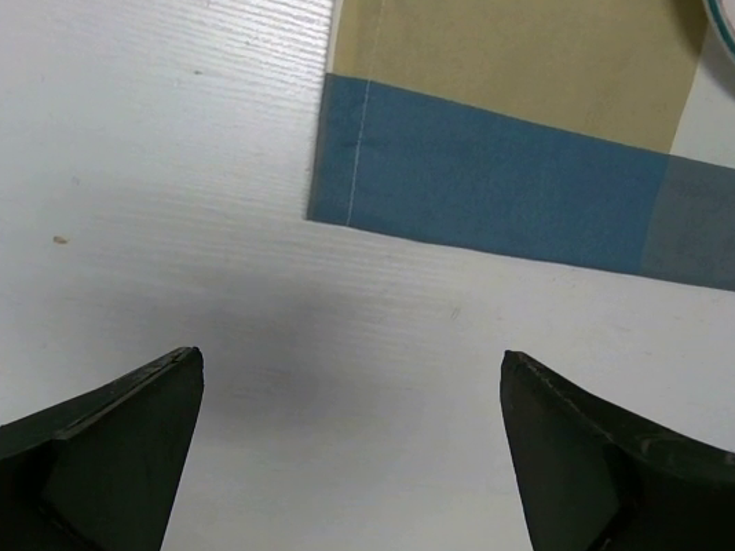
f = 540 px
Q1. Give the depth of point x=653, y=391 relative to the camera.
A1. Estimated at 32.3 centimetres.

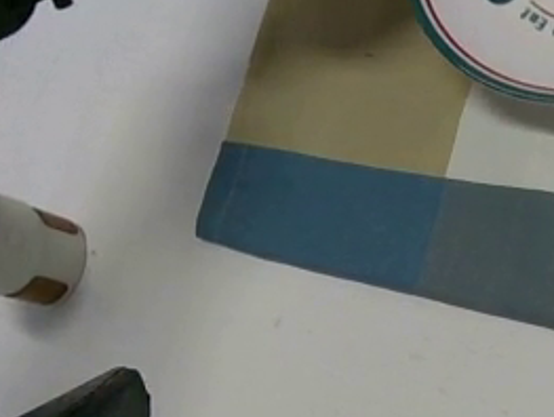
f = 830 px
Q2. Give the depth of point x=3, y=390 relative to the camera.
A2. Estimated at 67.4 centimetres.

